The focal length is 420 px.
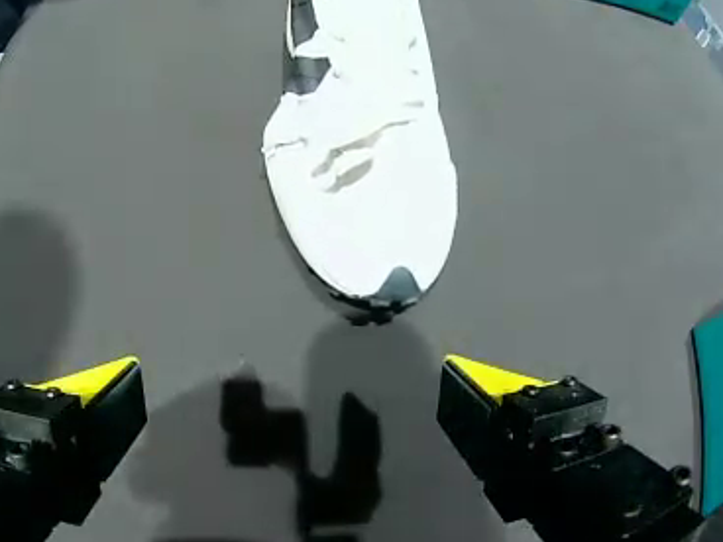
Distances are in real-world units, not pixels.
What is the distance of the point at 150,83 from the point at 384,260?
0.779ft

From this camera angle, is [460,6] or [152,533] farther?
[460,6]

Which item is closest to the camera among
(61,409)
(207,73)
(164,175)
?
(61,409)

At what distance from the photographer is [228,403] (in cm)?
21.7

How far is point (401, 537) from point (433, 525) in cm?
1.9

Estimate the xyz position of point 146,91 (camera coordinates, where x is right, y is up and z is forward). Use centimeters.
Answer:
(-16.5, 13.8, 27.0)

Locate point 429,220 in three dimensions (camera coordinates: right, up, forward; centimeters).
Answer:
(3.3, 2.4, 20.0)

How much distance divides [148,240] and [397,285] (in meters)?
0.158

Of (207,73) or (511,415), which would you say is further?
(207,73)

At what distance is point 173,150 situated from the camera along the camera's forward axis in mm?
258

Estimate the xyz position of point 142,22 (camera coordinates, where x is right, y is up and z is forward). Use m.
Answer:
(-0.195, 0.226, 0.291)

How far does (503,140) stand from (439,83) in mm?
69

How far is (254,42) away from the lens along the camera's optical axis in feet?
0.975

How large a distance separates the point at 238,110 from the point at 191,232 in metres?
0.099

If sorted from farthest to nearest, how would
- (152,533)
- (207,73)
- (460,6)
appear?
(460,6), (207,73), (152,533)

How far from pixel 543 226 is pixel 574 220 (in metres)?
0.032

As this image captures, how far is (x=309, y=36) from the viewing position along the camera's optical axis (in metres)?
0.212

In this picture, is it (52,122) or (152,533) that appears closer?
(152,533)

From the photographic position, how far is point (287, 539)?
0.653 ft

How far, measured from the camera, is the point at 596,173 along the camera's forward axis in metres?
0.304

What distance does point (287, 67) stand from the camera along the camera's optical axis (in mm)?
292

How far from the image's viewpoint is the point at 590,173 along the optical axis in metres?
0.303

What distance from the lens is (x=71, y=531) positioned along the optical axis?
17.4cm
